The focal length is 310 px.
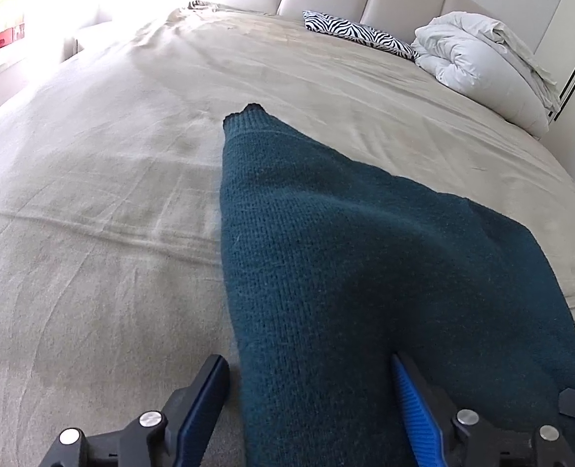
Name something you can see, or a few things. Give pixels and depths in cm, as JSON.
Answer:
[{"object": "zebra-print pillow", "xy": [359, 34], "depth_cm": 123.7}, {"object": "white bunched duvet", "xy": [477, 61], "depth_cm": 88.7}, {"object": "dark teal knitted garment", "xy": [354, 254], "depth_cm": 11.7}, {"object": "beige bed sheet", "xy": [72, 234], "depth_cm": 13.9}]

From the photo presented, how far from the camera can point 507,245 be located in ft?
0.64

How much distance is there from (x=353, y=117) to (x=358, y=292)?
32.0cm

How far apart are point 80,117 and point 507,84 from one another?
1387 mm

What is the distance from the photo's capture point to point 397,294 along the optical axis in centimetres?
11.8

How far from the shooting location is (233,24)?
875 millimetres

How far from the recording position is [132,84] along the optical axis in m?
0.30

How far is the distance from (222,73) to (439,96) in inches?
27.70

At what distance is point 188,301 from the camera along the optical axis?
131mm

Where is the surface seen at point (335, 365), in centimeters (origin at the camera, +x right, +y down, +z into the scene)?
(1.5, 4.0, 8.6)

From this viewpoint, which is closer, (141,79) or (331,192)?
(331,192)

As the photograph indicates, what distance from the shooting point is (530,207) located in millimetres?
377

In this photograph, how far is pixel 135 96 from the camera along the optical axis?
27.5 cm

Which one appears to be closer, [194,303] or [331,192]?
[194,303]

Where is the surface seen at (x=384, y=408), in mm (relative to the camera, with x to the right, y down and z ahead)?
(31, 56, 82)

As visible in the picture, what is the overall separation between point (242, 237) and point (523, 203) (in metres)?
0.47

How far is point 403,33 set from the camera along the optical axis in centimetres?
141.6

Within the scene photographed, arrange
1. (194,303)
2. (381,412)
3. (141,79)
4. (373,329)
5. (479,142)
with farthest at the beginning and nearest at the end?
(479,142)
(141,79)
(194,303)
(373,329)
(381,412)
